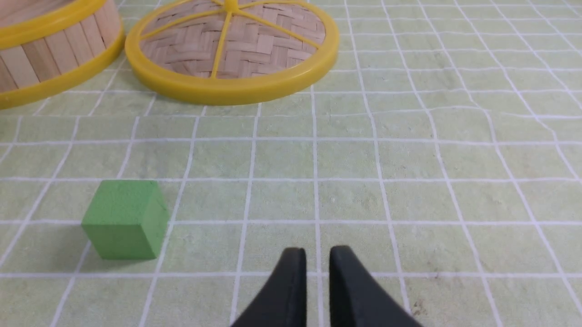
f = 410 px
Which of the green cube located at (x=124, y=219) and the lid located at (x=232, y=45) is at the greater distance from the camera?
That's the lid.
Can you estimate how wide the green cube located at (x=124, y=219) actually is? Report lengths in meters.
About 0.050 m, judging by the image.
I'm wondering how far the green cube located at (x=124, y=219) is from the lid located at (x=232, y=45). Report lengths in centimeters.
That's roughly 21.7 cm.
